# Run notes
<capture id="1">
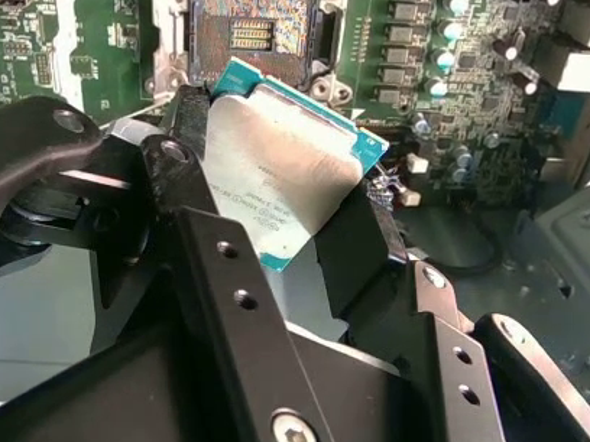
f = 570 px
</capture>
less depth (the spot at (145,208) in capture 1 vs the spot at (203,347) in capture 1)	spot at (203,347) in capture 1
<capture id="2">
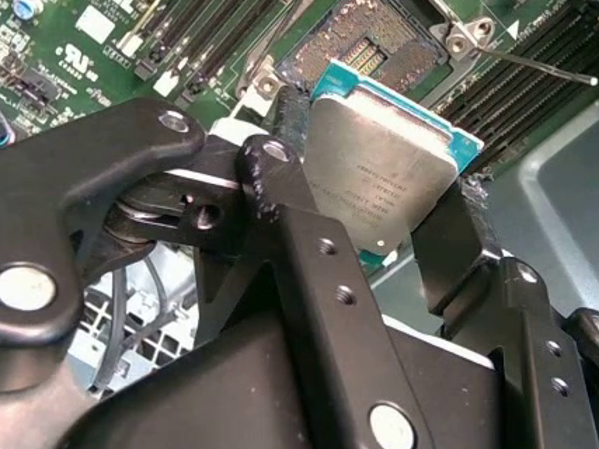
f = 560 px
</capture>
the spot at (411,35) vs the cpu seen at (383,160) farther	spot at (411,35)
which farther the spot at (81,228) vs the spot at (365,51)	spot at (365,51)
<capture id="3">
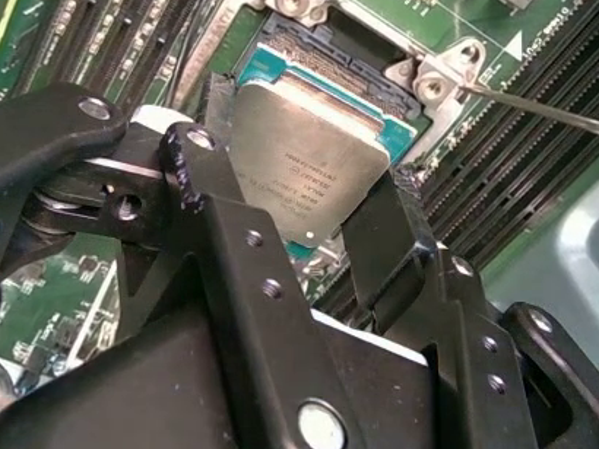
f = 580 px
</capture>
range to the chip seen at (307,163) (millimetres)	145
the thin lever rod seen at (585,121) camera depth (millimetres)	124
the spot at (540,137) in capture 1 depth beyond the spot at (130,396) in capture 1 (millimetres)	237
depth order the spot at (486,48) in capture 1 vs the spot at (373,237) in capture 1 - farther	spot at (486,48) in capture 1
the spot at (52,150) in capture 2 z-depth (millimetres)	84
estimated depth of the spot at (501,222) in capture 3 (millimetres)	193
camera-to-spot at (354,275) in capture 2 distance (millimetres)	83
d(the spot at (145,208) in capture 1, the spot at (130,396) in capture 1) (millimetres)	49
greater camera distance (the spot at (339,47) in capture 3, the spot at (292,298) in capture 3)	spot at (339,47) in capture 3
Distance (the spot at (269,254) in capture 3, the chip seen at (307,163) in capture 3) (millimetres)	64
